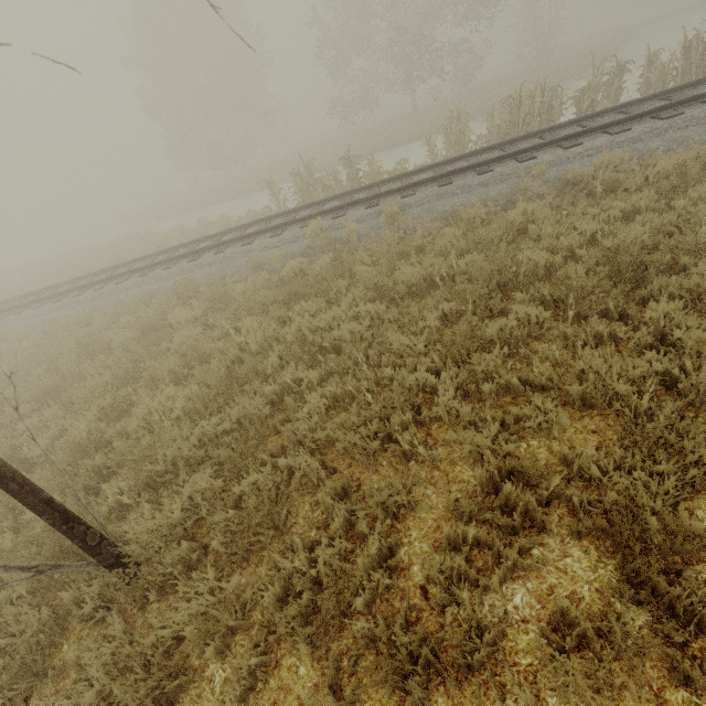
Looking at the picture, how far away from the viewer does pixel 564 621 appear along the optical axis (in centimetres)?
238

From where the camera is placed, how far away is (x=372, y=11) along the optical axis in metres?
22.8

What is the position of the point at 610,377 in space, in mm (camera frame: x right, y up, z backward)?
(2495, -240, -3420)

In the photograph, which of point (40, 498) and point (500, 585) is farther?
point (40, 498)

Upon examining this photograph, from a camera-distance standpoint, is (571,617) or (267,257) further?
(267,257)

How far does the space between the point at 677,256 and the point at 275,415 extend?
602 cm

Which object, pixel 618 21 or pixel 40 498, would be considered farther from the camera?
pixel 618 21

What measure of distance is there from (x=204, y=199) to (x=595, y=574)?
106 feet

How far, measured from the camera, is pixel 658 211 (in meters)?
5.90

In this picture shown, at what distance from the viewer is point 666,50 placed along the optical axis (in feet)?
64.8

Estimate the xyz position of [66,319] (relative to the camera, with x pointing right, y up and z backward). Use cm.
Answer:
(-894, 105, -1102)

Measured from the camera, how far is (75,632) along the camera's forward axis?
3.46m

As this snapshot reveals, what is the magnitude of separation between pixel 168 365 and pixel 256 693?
17.6 feet

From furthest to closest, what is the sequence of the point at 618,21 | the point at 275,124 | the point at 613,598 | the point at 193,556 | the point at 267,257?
the point at 618,21
the point at 275,124
the point at 267,257
the point at 193,556
the point at 613,598

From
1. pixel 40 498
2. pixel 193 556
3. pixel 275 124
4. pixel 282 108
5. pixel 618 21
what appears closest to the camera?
pixel 40 498

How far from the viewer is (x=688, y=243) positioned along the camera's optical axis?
183 inches

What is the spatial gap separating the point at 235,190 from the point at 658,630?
30.0m

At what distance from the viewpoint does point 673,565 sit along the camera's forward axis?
2.29m

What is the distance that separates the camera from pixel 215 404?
4.91m

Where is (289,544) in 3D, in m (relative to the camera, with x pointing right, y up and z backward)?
(-0.61, -1.85, -3.41)

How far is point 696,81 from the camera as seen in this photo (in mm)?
8875

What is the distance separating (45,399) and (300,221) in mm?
7549
